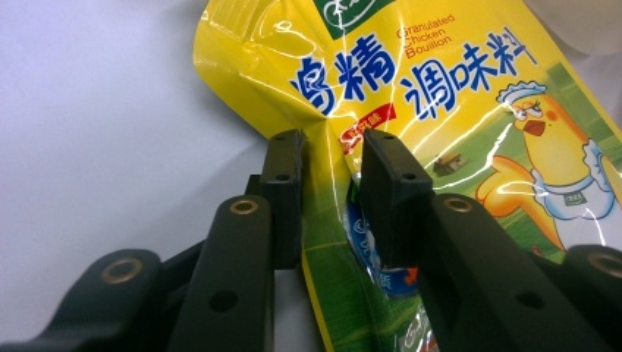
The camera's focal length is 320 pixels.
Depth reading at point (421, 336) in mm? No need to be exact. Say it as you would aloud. seventy-nine millimetres
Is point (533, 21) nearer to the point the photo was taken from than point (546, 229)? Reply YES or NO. NO
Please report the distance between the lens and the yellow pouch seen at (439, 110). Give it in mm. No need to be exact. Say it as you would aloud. one hundred nine millimetres
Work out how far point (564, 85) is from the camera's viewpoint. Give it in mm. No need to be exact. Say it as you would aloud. one hundred twelve millimetres
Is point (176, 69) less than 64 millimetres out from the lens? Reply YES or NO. NO
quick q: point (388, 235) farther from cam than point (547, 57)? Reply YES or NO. NO
